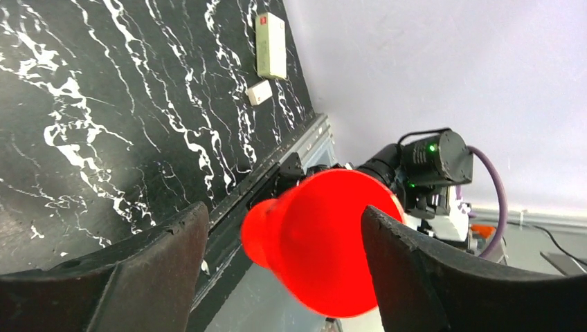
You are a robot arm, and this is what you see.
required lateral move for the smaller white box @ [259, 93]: Left.
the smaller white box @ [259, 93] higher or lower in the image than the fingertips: Higher.
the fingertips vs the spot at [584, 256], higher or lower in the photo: Higher.
